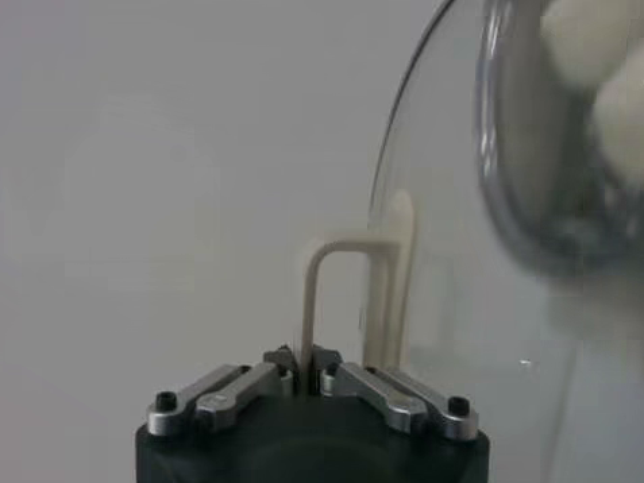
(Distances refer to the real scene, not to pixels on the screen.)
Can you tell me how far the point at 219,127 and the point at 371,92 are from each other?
178mm

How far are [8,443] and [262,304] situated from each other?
0.47 m

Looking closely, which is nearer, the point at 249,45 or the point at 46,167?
the point at 249,45

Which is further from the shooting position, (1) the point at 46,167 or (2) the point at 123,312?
(2) the point at 123,312

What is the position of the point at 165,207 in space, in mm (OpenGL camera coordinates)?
(-195, 43, -539)

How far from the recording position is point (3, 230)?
54.9 cm

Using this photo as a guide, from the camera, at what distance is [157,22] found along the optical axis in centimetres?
49.0

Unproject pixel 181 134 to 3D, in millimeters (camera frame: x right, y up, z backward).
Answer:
(-167, 127, -518)

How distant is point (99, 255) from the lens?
0.55 metres

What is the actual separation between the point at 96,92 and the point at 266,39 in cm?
21.1

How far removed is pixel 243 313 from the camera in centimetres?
56.7

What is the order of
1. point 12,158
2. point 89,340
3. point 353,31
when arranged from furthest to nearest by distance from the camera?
point 89,340, point 12,158, point 353,31

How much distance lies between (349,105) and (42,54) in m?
0.37

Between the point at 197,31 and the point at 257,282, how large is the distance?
30.0 centimetres

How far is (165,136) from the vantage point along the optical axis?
51.9 cm

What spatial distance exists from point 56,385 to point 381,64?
0.61m

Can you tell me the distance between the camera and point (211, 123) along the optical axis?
51.4cm

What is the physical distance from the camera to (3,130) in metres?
0.52

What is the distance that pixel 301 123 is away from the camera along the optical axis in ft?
1.68

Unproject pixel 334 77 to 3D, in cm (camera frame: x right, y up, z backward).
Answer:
(1.2, 18.1, -49.9)

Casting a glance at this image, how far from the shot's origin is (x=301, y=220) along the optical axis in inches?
21.18

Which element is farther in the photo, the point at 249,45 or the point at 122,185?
the point at 122,185

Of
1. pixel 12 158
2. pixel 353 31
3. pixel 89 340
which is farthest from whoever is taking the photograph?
pixel 89 340
